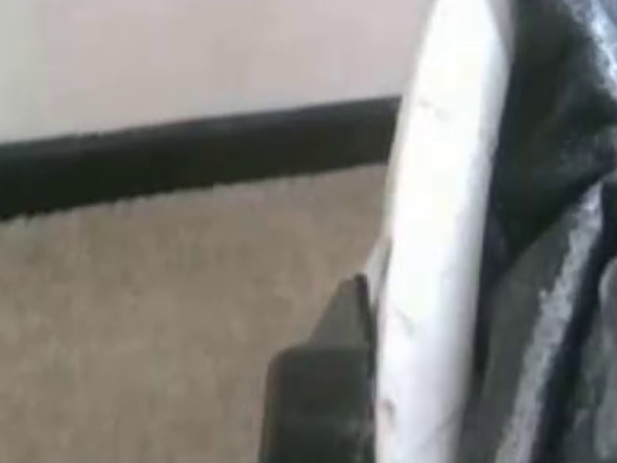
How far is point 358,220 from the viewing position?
670 mm

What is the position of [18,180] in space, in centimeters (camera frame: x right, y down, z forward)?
(-20.9, -2.7, 57.0)

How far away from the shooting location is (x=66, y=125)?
0.569 metres

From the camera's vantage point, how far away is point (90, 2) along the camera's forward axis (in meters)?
0.518

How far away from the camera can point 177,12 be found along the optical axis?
54.7 cm

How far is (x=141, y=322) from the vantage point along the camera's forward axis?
57.0 centimetres

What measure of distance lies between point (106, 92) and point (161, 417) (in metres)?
0.178

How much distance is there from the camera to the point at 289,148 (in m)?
0.652

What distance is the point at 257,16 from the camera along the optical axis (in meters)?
0.577

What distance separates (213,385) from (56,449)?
11.2cm

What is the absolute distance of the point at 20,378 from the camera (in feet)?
1.726

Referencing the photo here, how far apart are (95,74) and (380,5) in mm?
220

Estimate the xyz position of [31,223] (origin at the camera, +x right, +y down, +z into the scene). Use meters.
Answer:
(-0.205, -0.004, 0.585)

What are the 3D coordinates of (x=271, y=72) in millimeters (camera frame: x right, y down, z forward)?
(-28, -92, 613)

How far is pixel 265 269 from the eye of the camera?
0.621 m
